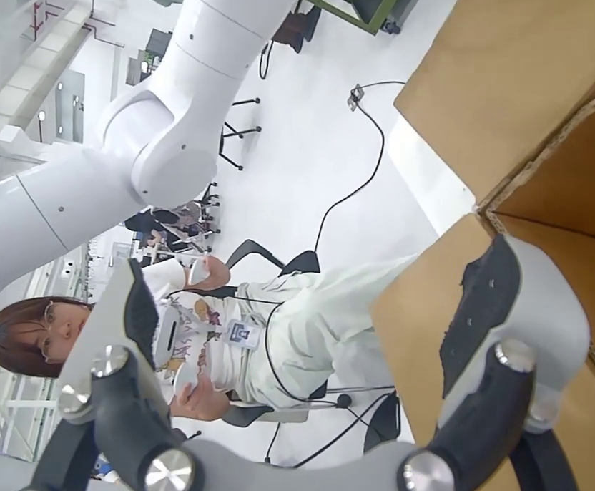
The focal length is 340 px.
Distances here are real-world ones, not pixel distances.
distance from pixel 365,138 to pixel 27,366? About 163.2 cm.
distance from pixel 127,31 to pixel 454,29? About 584.4 cm.
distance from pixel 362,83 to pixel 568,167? About 190.7 cm.
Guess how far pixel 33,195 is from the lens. It's about 33.5 cm away.
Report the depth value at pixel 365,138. 178.9 cm or so.
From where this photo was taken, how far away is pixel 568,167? 20.6 cm from the camera.
